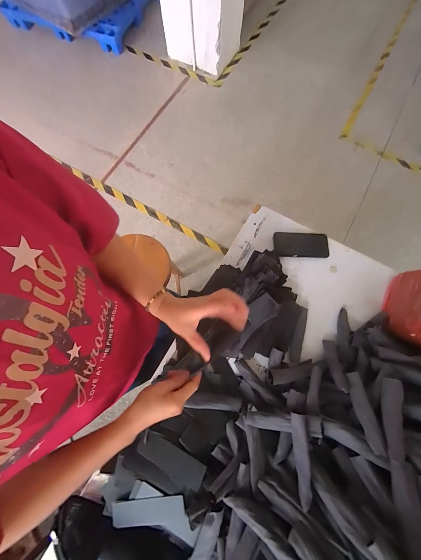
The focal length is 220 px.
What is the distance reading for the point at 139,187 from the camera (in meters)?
1.653

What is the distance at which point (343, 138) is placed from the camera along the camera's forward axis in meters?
1.854

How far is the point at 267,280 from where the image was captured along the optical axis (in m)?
0.560

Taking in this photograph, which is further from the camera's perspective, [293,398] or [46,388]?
[293,398]

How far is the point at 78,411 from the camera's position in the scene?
0.300m

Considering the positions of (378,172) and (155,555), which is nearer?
(155,555)

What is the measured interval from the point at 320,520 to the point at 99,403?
1.414ft

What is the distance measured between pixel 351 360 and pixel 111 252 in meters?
0.608

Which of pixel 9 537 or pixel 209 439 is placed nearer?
pixel 9 537

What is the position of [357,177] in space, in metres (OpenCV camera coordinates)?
(1.307, -0.913, 1.920)

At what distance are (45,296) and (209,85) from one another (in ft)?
8.381

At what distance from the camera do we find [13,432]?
0.207 m

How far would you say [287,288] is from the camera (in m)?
0.621

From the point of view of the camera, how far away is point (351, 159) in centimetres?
188.5

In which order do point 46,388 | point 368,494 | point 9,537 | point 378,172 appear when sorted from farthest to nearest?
point 378,172
point 368,494
point 9,537
point 46,388

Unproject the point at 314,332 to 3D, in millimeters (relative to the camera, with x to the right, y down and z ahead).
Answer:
(305, 156, 638)

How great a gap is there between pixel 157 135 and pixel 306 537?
2.384 meters

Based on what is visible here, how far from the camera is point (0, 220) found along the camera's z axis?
191 mm

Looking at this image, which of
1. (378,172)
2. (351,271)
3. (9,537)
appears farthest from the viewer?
(378,172)

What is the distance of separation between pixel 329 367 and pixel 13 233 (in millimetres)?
648

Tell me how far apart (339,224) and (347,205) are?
180 mm

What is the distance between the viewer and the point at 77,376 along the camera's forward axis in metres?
0.277

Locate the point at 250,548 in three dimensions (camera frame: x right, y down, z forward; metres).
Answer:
(0.071, 0.472, 0.381)
